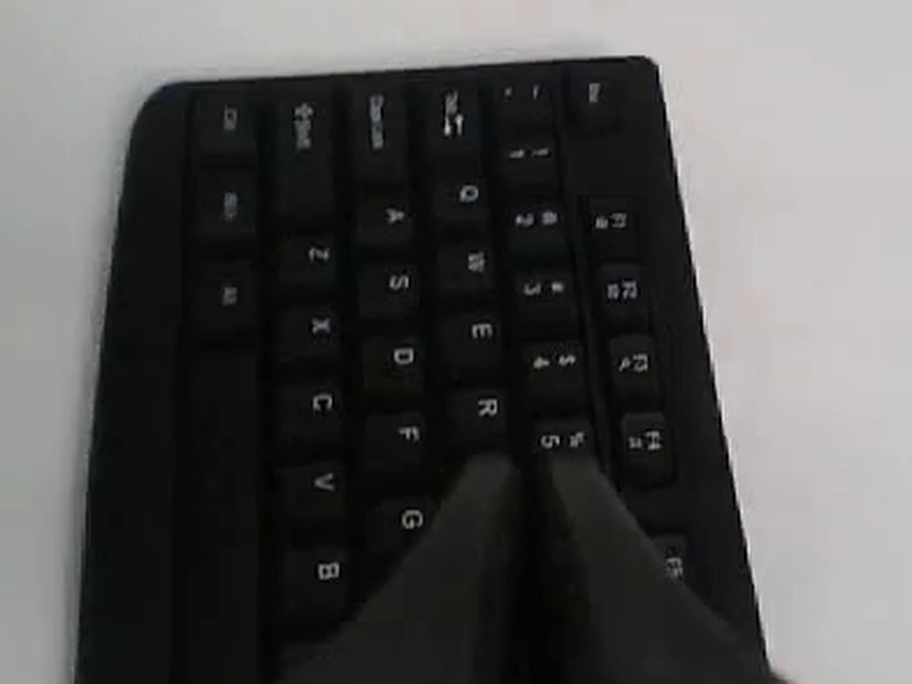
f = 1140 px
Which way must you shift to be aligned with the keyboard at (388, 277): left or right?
Left
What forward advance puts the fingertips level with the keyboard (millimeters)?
161 mm
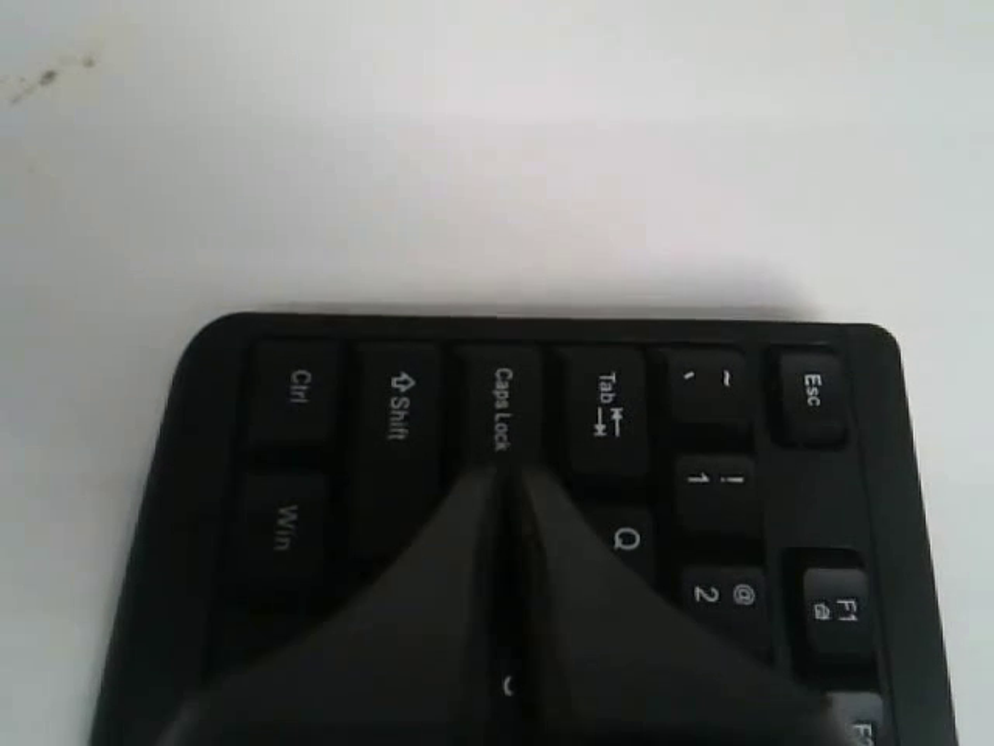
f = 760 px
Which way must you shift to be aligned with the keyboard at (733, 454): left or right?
Right
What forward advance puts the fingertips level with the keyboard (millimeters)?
22 mm
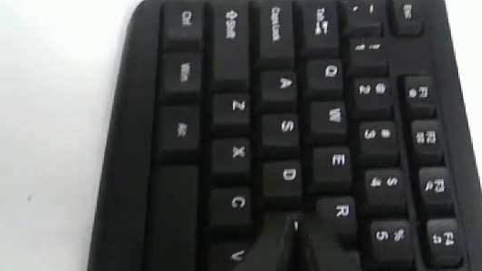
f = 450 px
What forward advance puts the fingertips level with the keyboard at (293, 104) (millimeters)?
73 mm
